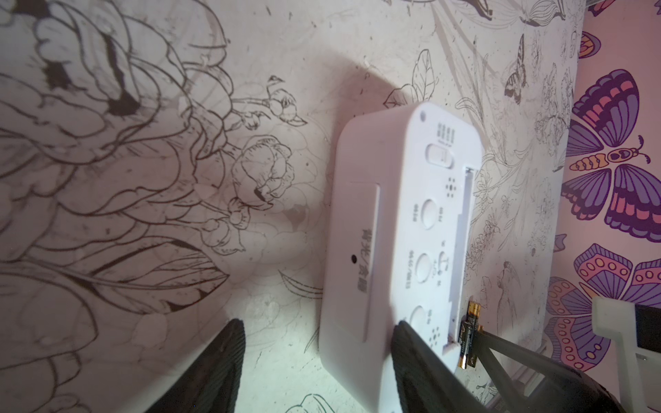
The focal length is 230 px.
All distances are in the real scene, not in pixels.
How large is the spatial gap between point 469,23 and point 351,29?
15.4 centimetres

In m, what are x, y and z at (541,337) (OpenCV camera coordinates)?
(0.486, 0.275, 0.505)

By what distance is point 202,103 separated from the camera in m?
0.090

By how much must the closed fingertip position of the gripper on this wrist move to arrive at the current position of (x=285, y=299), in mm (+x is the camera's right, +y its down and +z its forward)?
(-17, -4, 24)

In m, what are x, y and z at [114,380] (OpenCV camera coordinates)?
(-0.071, 0.058, 0.081)

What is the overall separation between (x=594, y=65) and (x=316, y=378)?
809mm

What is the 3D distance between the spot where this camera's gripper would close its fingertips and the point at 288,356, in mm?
41

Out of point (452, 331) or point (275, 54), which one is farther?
point (452, 331)

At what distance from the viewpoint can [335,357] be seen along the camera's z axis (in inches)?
4.56

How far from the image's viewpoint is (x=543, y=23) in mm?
338

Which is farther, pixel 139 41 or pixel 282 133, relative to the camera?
pixel 282 133

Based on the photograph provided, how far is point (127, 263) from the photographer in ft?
0.265

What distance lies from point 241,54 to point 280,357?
0.135m

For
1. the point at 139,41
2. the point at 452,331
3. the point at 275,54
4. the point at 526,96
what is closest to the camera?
the point at 139,41

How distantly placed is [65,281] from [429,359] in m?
0.115

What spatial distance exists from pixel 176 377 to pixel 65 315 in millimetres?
44

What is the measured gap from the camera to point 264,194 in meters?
0.107

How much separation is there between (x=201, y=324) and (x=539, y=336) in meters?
0.689

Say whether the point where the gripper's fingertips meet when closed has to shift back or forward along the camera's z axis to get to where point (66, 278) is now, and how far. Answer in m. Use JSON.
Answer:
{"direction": "back", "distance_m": 0.023}

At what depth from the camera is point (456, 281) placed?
0.131m

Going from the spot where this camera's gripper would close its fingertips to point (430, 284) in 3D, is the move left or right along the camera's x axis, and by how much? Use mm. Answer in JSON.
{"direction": "right", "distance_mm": 53}

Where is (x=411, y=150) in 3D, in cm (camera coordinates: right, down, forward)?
(3.7, -2.0, 9.3)

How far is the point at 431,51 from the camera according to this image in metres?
0.177

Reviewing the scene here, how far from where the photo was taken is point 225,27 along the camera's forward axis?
0.304ft

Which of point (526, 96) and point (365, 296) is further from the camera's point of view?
point (526, 96)

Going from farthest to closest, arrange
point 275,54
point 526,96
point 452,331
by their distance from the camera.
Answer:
point 526,96, point 452,331, point 275,54

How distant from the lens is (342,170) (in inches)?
4.71
